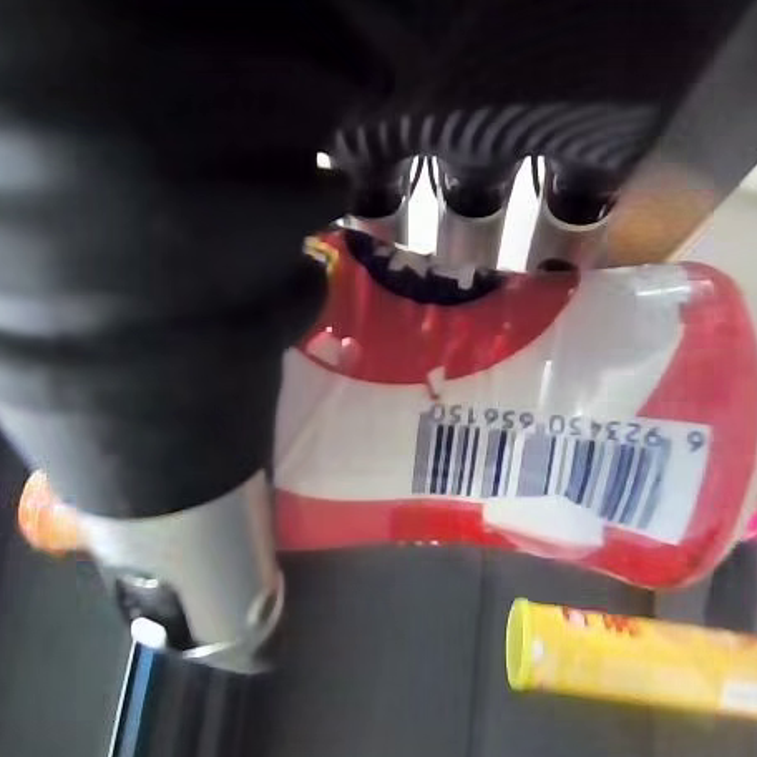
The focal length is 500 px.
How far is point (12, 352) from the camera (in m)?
0.055
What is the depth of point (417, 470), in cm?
9.2
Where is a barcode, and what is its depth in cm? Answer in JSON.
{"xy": [615, 478], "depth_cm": 9.1}
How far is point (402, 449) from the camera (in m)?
0.092
